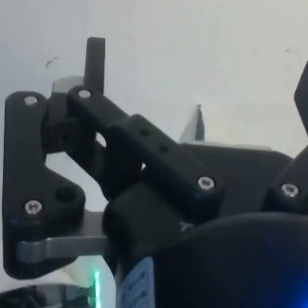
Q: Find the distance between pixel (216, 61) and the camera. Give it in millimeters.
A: ~555 mm.
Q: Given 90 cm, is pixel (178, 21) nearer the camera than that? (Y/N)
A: Y.
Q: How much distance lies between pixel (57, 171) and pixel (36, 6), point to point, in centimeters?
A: ~20.4 cm.
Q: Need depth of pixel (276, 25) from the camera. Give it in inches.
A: ~21.0 in.
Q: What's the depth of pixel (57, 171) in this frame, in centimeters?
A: ~63.9 cm.
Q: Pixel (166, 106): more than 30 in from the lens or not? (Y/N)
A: N.
